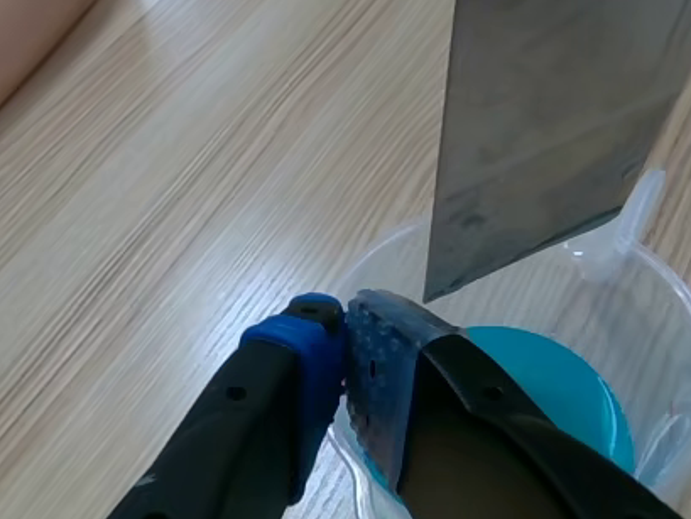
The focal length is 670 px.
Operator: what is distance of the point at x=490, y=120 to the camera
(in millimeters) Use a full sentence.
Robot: Relative to the camera, the point at x=490, y=120 sits at a depth of 97 millimeters.
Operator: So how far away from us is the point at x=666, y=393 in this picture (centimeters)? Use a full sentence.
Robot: The distance between the lens and the point at x=666, y=393 is 23.9 centimeters.
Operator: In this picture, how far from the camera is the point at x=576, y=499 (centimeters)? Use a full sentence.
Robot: The point at x=576, y=499 has a depth from the camera of 7.0 centimeters.
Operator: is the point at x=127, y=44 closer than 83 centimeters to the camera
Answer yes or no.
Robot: Yes
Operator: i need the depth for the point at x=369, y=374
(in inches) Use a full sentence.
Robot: In this image, the depth of the point at x=369, y=374 is roughly 4.5 inches.
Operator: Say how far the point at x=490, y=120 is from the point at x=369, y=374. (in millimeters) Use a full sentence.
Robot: The Euclidean distance from the point at x=490, y=120 to the point at x=369, y=374 measures 46 millimeters.
